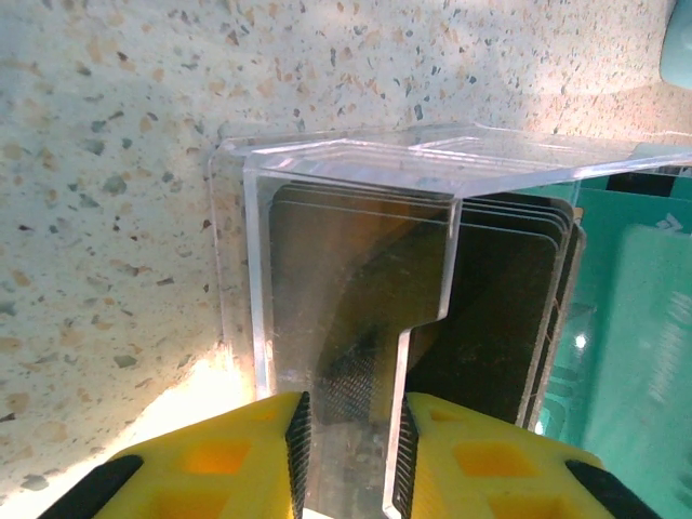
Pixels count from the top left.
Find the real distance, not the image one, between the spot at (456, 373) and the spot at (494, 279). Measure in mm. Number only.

21

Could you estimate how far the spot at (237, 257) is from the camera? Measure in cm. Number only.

9.4

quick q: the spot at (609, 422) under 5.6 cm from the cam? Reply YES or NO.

NO.

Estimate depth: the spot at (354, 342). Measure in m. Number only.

0.088

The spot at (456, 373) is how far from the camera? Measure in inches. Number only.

3.2

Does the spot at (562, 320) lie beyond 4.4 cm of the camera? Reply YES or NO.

YES.

